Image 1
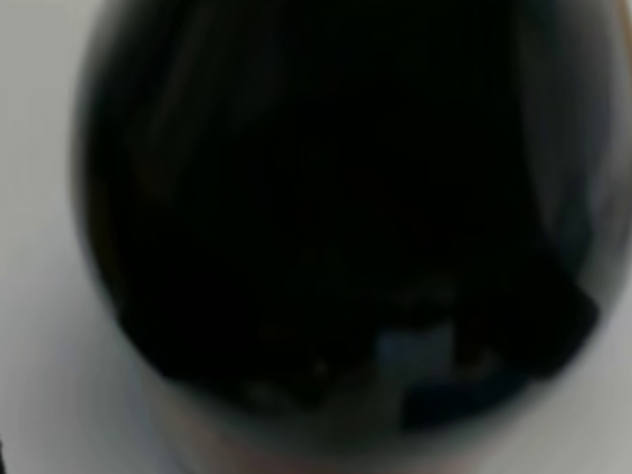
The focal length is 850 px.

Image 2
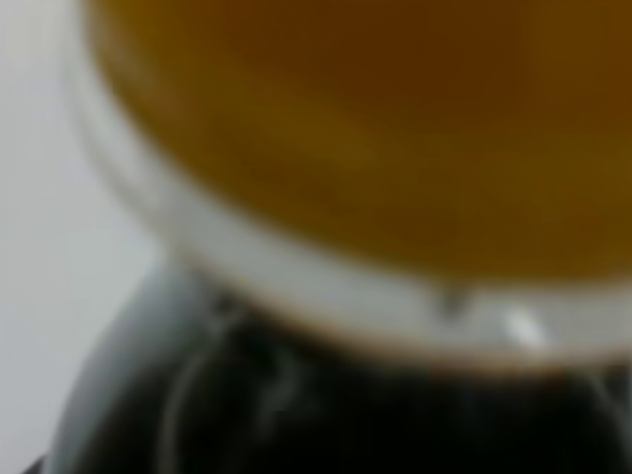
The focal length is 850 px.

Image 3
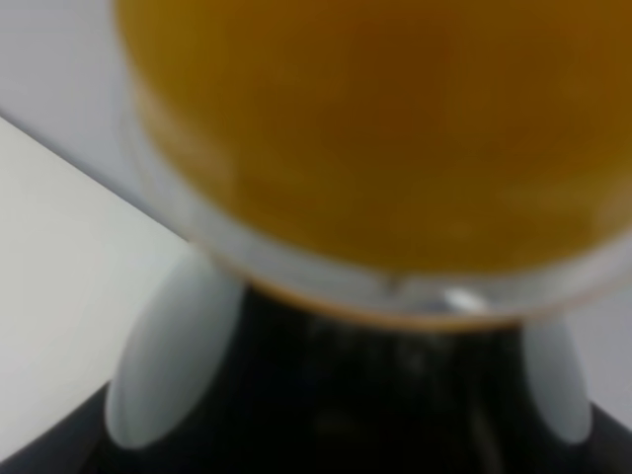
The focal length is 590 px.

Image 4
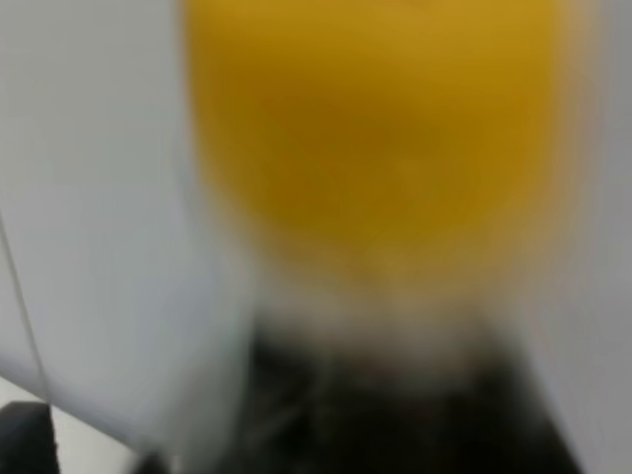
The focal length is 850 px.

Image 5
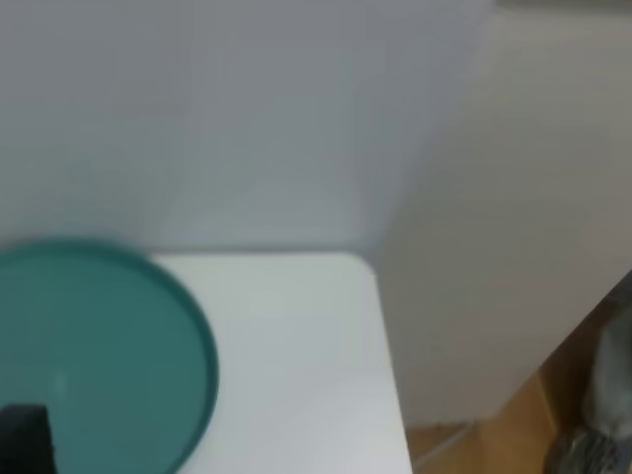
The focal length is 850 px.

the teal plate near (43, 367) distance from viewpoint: 64.0 cm
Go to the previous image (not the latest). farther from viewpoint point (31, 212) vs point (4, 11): Point (31, 212)
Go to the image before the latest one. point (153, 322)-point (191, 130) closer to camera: Point (191, 130)
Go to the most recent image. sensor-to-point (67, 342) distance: 65.5 cm
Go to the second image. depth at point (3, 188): 32.3 cm
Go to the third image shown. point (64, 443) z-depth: 8.9 cm
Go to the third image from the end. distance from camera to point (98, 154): 35.5 cm
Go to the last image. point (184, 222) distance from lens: 68.2 cm
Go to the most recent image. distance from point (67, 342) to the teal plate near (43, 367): 2.6 cm
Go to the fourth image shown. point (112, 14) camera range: 23.7 cm
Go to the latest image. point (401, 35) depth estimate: 54.0 cm
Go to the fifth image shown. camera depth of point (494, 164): 78.9 cm
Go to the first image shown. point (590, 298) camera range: 26.8 cm
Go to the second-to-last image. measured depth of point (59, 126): 27.3 cm
